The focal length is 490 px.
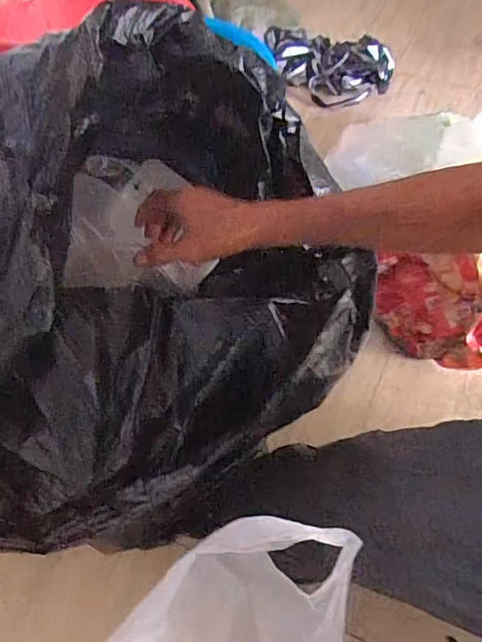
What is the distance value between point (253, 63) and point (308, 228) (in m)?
0.194

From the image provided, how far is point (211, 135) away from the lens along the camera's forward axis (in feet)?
1.926

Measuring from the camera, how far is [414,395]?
0.790 meters

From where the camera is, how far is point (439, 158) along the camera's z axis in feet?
3.164

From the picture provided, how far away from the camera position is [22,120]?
0.397 meters

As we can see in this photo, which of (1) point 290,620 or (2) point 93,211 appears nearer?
(1) point 290,620

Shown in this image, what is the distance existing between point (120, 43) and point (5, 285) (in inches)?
9.57

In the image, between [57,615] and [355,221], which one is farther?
[57,615]

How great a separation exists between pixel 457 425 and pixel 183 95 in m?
0.442

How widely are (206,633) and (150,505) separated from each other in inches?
6.38

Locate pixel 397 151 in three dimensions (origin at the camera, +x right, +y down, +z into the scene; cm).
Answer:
(27.0, -29.4, 96.0)

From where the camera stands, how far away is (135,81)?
0.504m

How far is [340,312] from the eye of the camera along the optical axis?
0.543 metres

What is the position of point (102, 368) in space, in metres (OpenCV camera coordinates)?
(-0.132, 0.046, 0.448)

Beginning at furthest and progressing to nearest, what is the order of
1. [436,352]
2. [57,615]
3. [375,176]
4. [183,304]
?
1. [375,176]
2. [436,352]
3. [57,615]
4. [183,304]

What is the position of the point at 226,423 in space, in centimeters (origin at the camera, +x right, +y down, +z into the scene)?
(-1.6, 10.3, 48.1)

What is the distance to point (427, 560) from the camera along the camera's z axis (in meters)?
0.445

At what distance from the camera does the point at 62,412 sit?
416mm

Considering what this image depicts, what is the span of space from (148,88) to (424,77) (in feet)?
3.039

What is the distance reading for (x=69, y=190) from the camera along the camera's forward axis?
41.9 cm

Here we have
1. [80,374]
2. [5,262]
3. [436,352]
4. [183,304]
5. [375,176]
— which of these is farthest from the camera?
[375,176]

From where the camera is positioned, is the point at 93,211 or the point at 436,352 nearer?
the point at 93,211

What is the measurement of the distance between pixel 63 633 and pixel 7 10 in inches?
48.93
